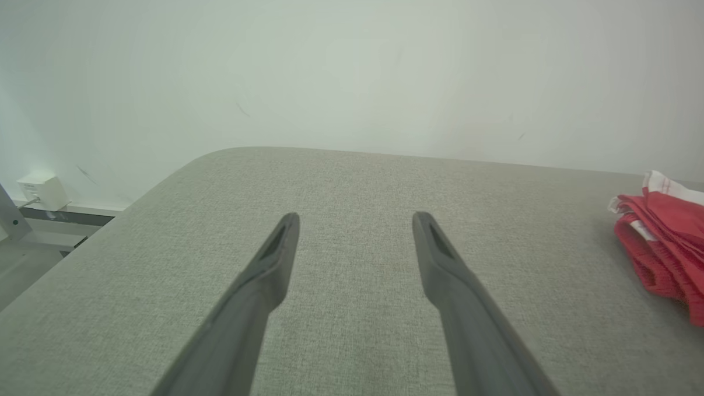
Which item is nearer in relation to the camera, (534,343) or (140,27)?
(534,343)

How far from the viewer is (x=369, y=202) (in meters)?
0.31

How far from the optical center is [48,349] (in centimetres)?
17.6

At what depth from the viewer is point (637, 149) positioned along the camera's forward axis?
1.843 ft

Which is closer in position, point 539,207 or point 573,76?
point 539,207

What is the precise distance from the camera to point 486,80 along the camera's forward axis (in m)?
0.53

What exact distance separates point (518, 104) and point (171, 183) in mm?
613

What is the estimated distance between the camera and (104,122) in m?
0.65

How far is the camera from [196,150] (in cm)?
65.6

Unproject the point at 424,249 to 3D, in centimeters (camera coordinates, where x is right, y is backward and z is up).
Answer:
(2.4, -9.3, -1.7)

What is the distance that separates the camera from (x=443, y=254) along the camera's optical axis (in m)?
0.09

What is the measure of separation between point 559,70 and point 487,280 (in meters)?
0.50

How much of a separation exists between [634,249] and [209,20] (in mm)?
696

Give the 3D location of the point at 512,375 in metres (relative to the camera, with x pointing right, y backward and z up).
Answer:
(0.033, -0.054, -0.036)

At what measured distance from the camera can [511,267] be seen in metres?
0.23

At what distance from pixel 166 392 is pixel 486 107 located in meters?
0.63

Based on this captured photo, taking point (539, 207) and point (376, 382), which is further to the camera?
point (539, 207)

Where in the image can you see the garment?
(679, 253)
